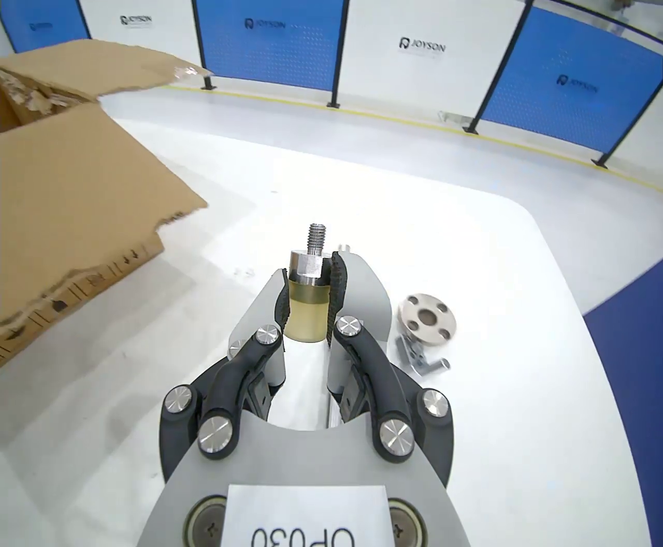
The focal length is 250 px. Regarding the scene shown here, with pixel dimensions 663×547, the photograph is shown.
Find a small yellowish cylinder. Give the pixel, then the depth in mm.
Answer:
[306, 311], 126 mm

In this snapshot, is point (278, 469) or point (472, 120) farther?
point (472, 120)

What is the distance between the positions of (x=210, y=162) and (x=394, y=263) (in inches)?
13.81

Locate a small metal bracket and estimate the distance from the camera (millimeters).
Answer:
(421,359), 232 millimeters

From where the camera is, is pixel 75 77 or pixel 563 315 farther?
pixel 563 315

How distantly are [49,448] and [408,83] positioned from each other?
9.811 ft

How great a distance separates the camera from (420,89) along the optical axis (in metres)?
2.230

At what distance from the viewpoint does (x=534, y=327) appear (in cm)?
26.8

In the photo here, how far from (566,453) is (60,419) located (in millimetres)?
418

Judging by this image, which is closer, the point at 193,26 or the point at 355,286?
the point at 355,286

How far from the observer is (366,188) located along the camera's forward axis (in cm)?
41.7

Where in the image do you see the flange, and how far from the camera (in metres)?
(428, 325), 0.249 metres

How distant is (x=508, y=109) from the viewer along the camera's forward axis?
83.76 inches

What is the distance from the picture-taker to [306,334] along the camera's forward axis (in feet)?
0.417

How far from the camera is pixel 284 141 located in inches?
75.68

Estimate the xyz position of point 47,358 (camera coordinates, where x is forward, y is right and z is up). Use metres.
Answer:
(0.216, -0.237, -0.077)

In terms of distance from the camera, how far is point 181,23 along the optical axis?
2296 millimetres

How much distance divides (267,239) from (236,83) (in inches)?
123.03

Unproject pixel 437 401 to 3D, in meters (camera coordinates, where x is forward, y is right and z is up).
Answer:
(0.070, 0.035, -0.037)

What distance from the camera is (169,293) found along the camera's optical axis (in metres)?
0.265
